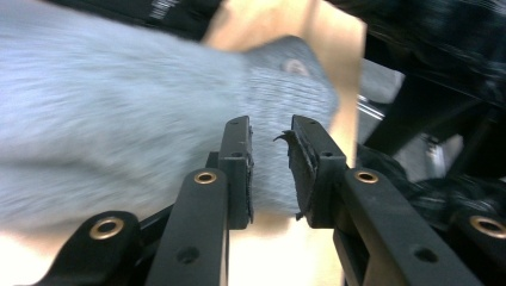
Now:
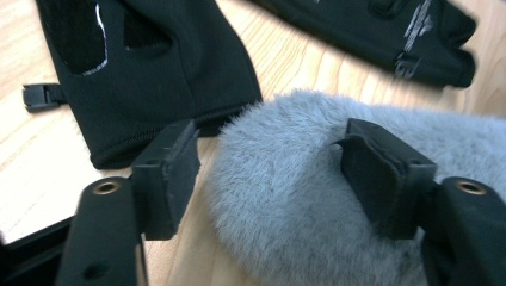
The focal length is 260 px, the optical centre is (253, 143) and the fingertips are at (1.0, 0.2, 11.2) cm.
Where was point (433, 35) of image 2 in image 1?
[184, 5]
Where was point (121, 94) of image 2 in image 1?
out of view
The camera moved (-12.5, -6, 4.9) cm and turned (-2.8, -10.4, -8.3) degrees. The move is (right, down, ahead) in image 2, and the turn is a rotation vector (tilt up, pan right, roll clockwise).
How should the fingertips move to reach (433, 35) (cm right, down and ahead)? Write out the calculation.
In image 1: (184, 5)
Lens distortion: small
With the camera's turn undone = (184, 5) rotated by (2.8, 10.4, 8.3) degrees = (253, -13)
Shift in x = 253 - 433 = -180 px
Pixels from centre = 253 - 253 = 0 px
Depth = (focal length · move right - pixels from centre · move ahead) / shift = (260 · (-12.5) - 0 · 4.9) / (-180) = (-3250 - 0) / (-180) = -3250 / (-180) = 18.1 cm
Right of the camera ≈ 12.7 cm
Down from the camera ≈ -7.6 cm
From the fingertips = (right, down, depth) - fingertips = (12.7, -7.6, 18.1) - (1.0, 0.2, 11.2) = (11.7, -7.8, 6.9) cm
Would closing now pinch that exact spot? no
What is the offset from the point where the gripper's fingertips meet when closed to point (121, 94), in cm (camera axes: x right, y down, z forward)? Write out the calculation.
In image 1: out of view, so can't triangulate
Estimated depth ≈ 11.8 cm
Right of the camera = (x - centre x) · depth / focal length = (121 - 253) · 11.8 / 260 = -6.0 cm
Down from the camera = (y - centre y) · depth / focal length = (94 - 143) · 11.8 / 260 = -2.2 cm
From the fingertips = (right, down, depth) - fingertips = (-6.0, -2.2, 11.8) - (1.0, 0.2, 11.2) = (-7.0, -2.4, 0.6) cm
Would closing now pinch that exact spot? no
